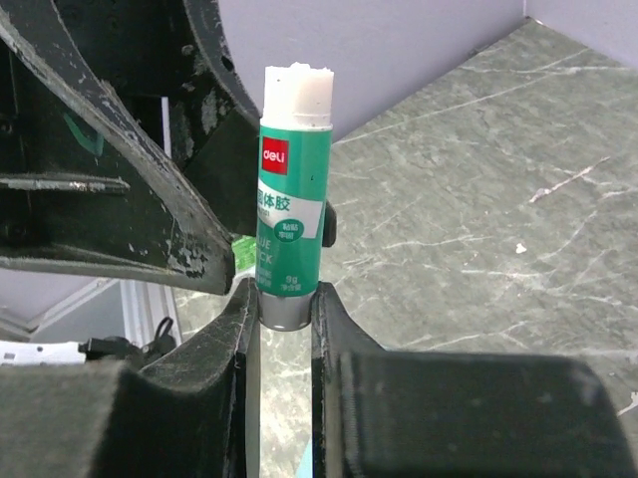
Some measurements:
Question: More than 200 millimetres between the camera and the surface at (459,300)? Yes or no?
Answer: Yes.

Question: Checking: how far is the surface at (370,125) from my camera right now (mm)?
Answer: 695 millimetres.

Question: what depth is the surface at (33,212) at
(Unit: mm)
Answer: 130 millimetres.

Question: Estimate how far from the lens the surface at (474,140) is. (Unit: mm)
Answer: 601 millimetres.

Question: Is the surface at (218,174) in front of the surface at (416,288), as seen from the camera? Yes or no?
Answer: Yes.

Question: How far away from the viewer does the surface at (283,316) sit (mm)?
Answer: 108 millimetres.

